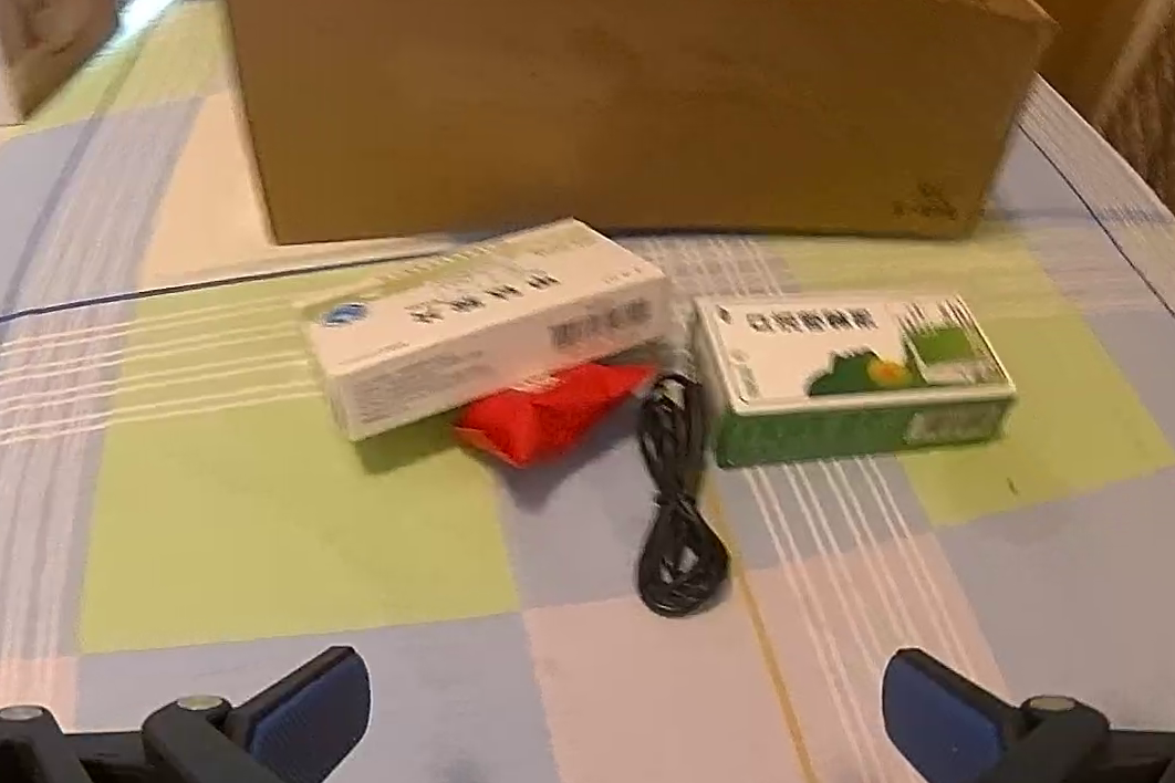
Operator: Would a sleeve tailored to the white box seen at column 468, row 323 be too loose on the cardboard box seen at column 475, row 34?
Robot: no
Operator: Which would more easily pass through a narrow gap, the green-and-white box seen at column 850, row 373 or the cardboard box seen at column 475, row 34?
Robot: the green-and-white box
